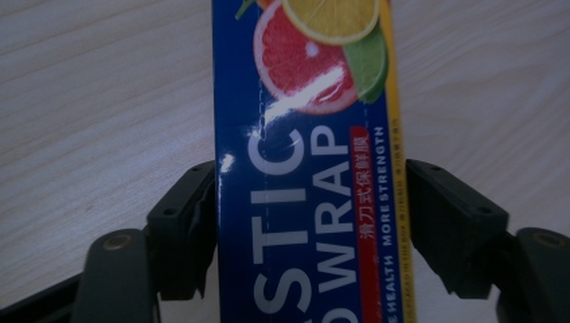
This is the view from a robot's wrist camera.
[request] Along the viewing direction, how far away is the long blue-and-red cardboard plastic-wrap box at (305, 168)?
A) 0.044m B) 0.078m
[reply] B)
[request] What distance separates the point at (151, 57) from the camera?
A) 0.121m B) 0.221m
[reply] A)
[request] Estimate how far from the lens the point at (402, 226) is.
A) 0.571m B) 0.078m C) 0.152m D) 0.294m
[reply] B)
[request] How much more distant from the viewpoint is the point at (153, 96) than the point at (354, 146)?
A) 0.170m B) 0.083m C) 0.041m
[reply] C)
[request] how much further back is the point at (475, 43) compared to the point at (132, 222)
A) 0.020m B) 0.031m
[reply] B)
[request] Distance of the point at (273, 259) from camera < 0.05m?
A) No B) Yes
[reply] A)
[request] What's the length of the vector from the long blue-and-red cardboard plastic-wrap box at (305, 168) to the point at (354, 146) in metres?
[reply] 0.015m
